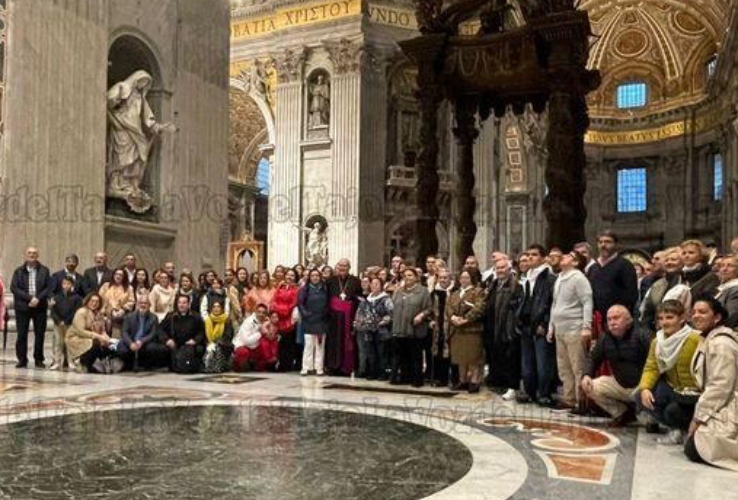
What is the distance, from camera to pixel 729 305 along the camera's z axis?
548cm

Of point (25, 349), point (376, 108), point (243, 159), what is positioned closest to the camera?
point (25, 349)

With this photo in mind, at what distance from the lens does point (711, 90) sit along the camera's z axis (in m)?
34.3

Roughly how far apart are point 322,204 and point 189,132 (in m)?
9.73

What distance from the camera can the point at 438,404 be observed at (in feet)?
22.0

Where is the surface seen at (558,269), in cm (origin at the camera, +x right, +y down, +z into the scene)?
(184, 19, 745)

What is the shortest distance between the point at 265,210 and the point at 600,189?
18760 millimetres

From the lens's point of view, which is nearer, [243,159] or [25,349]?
[25,349]

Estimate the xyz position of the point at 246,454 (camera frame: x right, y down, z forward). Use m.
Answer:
(-0.72, 1.21, 4.48)

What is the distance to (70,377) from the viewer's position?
323 inches

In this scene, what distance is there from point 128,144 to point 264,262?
14.6 meters

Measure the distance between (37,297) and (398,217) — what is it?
1510 cm

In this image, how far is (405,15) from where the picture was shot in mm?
23975

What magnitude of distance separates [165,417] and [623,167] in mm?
37868

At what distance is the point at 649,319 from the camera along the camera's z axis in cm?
630

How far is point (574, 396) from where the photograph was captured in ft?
21.9

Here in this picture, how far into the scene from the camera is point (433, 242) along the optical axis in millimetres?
12073

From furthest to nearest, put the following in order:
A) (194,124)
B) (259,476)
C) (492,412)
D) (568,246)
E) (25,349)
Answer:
1. (194,124)
2. (568,246)
3. (25,349)
4. (492,412)
5. (259,476)

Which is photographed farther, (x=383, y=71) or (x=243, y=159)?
(x=243, y=159)

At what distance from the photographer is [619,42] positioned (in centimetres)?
3843

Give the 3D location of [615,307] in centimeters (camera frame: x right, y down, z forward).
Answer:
(191, 45, 595)

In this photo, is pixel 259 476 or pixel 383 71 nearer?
pixel 259 476

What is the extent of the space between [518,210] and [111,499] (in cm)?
3019
